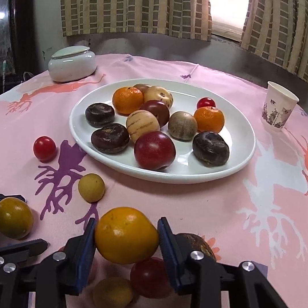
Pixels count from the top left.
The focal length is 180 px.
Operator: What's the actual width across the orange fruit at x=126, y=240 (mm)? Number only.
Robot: 39
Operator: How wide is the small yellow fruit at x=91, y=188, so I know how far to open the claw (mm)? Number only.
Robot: 25
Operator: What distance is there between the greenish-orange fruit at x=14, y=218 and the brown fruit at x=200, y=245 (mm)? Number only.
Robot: 153
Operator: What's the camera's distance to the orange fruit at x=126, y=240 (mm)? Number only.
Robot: 95
